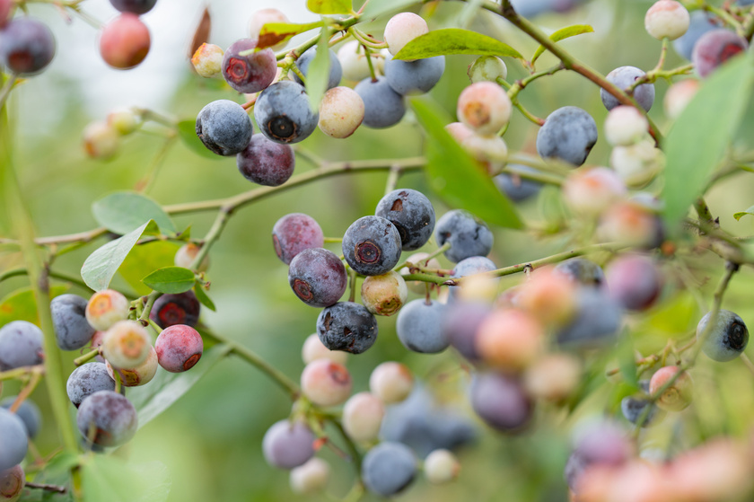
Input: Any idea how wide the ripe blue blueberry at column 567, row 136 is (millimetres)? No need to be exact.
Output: 14
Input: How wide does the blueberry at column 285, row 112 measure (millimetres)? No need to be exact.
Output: 14
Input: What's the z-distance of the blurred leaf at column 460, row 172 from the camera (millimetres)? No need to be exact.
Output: 156
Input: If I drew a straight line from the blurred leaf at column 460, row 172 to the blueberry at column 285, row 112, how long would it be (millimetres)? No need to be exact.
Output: 56
